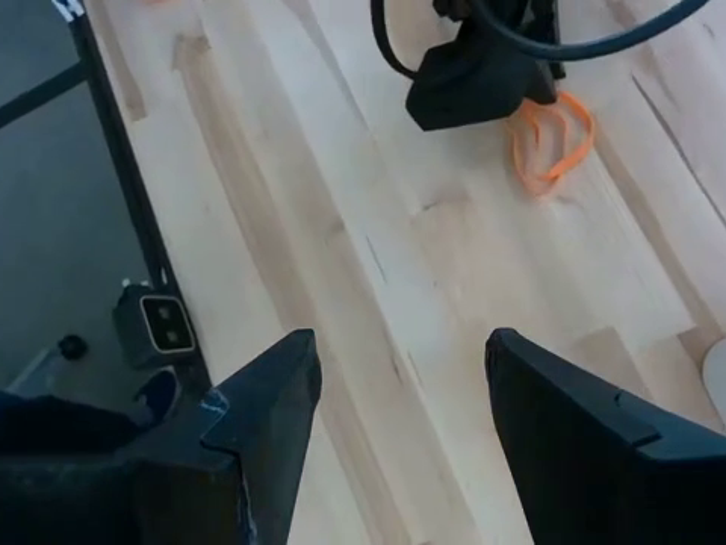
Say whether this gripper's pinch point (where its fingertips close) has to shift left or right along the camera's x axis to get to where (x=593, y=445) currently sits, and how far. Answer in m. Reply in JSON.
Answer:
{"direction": "right", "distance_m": 0.021}

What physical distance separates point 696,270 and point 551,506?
29.2 cm

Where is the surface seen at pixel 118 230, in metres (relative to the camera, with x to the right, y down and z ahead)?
(-0.691, -0.118, 1.385)

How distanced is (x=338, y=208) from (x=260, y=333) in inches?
4.33

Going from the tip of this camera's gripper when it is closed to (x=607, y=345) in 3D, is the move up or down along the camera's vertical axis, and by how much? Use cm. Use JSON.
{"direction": "down", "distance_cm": 2.9}

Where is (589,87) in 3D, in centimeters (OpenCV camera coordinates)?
(15.6, -12.8, 33.5)

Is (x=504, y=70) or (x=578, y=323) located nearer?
(x=504, y=70)

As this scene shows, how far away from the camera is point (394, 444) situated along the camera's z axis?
0.336 meters

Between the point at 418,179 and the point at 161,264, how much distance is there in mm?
215

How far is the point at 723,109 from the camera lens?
31.4 cm

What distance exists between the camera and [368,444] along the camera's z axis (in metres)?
0.340

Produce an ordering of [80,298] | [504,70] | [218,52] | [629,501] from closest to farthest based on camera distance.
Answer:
[629,501], [504,70], [218,52], [80,298]

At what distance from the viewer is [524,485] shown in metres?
0.088

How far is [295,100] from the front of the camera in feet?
1.267

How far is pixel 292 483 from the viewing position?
86mm

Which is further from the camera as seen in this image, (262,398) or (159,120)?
(159,120)

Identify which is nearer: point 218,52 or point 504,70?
point 504,70

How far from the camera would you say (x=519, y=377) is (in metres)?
0.088

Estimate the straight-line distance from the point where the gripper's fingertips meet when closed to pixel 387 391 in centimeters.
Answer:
24.1

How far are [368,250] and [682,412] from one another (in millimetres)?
226

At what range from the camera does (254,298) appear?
1.224 feet

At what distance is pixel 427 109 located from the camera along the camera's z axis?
10.42 inches

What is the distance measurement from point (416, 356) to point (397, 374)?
0.019 meters

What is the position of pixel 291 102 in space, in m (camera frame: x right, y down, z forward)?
(-0.057, -0.134, 0.387)

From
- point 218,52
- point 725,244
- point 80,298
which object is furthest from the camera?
point 80,298

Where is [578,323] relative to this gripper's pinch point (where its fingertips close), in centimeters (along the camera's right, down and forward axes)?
(12.9, 1.5, 20.9)

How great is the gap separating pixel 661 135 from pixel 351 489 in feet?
1.038
